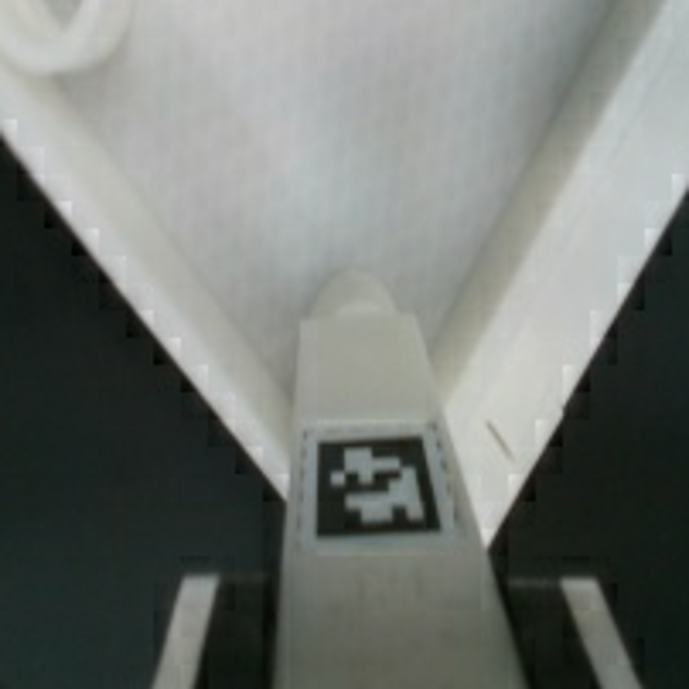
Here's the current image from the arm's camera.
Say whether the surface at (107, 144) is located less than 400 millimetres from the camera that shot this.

Yes.

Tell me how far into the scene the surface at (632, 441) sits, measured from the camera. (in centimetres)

19.1 centimetres.

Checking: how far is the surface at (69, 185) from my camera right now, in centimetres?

13.3 centimetres.

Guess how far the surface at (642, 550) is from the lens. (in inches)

7.8 inches.

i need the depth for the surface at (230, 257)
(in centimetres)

16.7 centimetres.

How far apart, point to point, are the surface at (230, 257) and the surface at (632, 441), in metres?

0.144 metres.

